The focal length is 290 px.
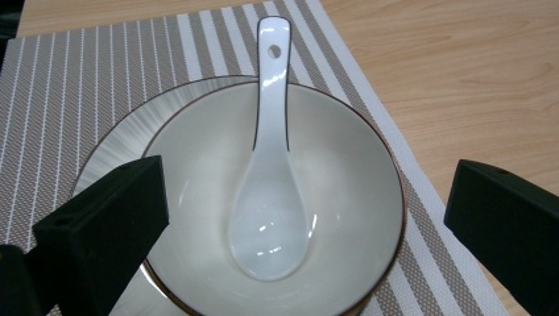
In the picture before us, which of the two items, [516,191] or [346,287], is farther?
[346,287]

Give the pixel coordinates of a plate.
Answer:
(112, 141)

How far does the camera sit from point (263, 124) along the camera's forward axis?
14.7 centimetres

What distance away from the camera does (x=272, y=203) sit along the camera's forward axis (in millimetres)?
153

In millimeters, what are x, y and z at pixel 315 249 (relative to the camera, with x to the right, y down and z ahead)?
(20, 50, 153)

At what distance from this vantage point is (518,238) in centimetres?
6.8

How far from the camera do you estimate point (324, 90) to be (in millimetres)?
245

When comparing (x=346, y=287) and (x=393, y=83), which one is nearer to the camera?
(x=346, y=287)

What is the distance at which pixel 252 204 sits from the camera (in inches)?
6.04

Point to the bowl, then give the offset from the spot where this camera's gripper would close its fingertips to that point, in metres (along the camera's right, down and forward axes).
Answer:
(368, 132), offset (0.033, -0.019, 0.026)

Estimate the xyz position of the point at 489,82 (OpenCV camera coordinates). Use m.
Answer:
(0.193, -0.069, 0.258)

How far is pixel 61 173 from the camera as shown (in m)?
0.200

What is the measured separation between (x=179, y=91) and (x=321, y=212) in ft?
0.415

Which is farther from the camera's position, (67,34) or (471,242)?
(67,34)

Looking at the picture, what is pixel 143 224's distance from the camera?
0.077 metres

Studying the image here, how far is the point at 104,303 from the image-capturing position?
0.062 metres

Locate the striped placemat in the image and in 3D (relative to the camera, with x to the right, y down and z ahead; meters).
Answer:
(65,73), at (-0.186, -0.074, 0.247)

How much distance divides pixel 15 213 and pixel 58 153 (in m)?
0.047

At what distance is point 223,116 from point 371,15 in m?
0.236

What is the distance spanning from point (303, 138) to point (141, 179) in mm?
100
